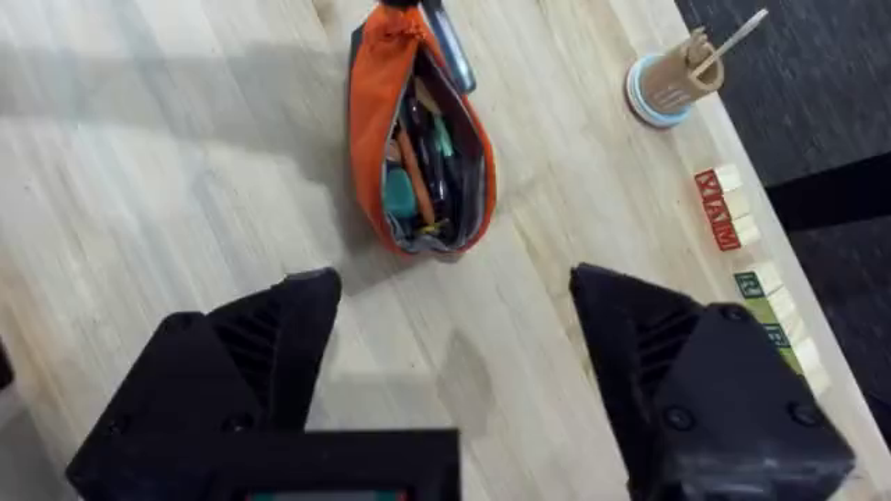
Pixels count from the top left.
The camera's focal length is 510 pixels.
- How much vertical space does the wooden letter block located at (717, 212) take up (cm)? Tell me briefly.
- The wooden letter block located at (717, 212) stands 2.2 centimeters high.
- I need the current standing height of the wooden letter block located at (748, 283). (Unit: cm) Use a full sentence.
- As it sits, the wooden letter block located at (748, 283) is 2.2 centimeters tall.
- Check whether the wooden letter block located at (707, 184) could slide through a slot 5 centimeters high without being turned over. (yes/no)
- yes
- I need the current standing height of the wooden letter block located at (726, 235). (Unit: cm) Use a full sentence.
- As it sits, the wooden letter block located at (726, 235) is 2.2 centimeters tall.
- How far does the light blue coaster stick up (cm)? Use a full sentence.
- As it sits, the light blue coaster is 2.1 centimeters tall.
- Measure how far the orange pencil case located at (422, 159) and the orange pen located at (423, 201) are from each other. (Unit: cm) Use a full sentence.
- Going straight from the orange pencil case located at (422, 159) to the orange pen located at (423, 201) covers 4.1 centimeters.
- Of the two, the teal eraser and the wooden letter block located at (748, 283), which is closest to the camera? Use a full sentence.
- The teal eraser and the wooden letter block located at (748, 283) differ in depth, and the closer of them is the teal eraser.
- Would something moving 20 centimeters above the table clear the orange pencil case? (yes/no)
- yes
